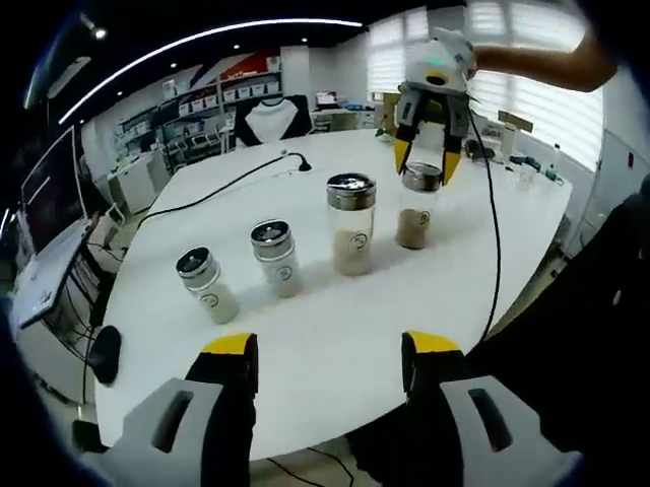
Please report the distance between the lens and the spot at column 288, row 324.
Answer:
22.8 centimeters
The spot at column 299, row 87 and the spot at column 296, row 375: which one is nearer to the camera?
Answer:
the spot at column 296, row 375
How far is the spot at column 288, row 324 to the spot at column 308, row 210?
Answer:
25.3 centimeters
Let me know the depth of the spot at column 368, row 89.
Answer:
344.6 centimeters
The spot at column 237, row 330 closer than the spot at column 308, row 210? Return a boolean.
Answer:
true
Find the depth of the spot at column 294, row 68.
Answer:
362.8 centimeters
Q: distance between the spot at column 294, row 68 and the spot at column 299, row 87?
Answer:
53.2 centimeters
